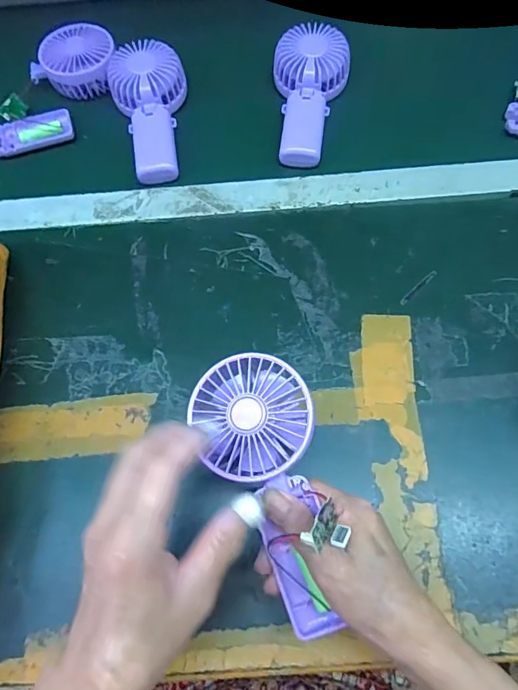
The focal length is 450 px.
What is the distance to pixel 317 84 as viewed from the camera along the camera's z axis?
0.510m

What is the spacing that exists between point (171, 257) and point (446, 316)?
273mm

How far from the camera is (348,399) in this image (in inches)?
15.18

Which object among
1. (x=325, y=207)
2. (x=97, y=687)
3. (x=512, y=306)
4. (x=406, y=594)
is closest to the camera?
(x=97, y=687)

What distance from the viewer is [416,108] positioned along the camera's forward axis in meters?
0.578

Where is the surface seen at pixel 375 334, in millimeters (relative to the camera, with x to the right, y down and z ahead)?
(106, -10, 410)

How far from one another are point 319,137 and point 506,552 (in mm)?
431

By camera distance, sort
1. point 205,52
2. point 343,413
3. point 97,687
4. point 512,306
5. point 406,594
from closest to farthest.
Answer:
1. point 97,687
2. point 406,594
3. point 343,413
4. point 512,306
5. point 205,52

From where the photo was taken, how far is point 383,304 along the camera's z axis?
0.425 metres

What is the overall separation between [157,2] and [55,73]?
0.292 meters

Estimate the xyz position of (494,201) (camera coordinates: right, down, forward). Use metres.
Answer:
(0.245, -0.149, 0.467)

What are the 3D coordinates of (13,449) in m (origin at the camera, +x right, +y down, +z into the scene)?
(-0.207, 0.089, 0.380)

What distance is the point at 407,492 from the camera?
1.158ft

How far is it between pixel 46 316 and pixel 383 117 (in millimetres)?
495

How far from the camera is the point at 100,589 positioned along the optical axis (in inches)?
8.43

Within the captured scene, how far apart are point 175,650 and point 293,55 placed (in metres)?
0.571

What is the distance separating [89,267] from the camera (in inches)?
17.82

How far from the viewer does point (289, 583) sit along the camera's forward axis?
29.2 cm

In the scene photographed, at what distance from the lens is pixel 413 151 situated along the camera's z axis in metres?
0.593

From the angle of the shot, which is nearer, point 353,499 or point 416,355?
point 353,499

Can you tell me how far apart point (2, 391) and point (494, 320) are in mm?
453

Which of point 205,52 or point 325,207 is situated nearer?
point 325,207

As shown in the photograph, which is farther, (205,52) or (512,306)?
(205,52)
